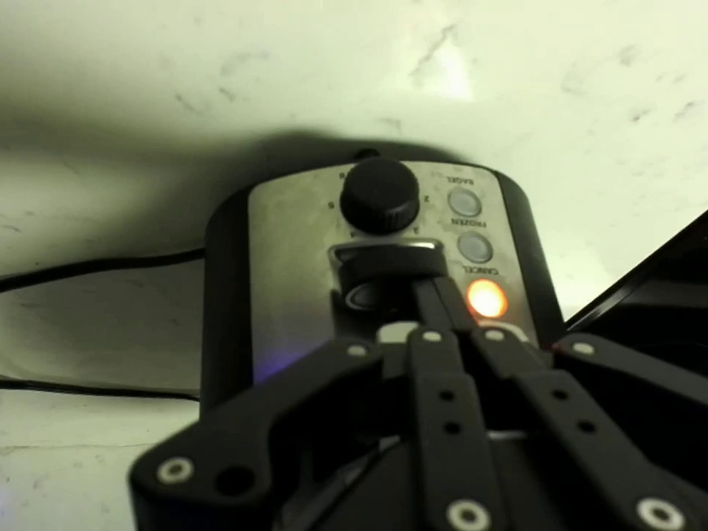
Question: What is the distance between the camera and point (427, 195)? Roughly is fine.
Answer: That's 208 mm.

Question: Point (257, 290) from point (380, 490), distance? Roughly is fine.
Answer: Roughly 125 mm.

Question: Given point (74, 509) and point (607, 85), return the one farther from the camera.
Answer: Point (74, 509) is the more distant one.

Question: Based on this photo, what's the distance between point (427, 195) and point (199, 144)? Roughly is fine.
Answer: Just about 95 mm.

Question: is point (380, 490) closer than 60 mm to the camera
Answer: nope

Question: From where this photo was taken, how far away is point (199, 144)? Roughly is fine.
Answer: It's 221 mm away.

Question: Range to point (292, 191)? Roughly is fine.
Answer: Approximately 213 mm.

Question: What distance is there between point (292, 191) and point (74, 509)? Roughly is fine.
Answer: roughly 522 mm

